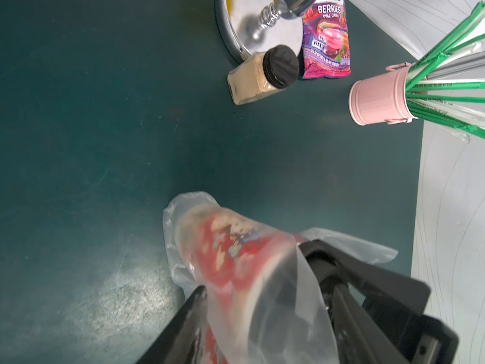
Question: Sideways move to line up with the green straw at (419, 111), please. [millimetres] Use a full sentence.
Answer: To line the gripper up with the green straw at (419, 111), it needs to move 263 millimetres to the right.

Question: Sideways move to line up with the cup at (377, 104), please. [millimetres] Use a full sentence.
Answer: To line the gripper up with the cup at (377, 104), it needs to move 205 millimetres to the right.

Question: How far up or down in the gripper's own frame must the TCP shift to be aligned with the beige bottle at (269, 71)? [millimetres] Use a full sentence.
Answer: The up/down move of the end effector in its own frame that lines it up with the beige bottle at (269, 71) is 74 millimetres up.

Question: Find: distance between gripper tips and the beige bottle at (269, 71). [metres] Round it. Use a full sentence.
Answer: The Euclidean distance from the gripper fingertips to the beige bottle at (269, 71) is 0.21 metres.

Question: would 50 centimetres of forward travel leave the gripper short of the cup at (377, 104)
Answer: no

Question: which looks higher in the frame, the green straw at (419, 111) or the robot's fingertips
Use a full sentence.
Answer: The green straw at (419, 111) is higher in the frame.

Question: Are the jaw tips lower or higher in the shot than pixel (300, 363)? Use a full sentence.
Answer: In the shot, the jaw tips appear higher than pixel (300, 363).

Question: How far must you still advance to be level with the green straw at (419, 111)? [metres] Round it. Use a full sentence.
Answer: The axial distance from the jaws to the green straw at (419, 111) is 0.33 metres.

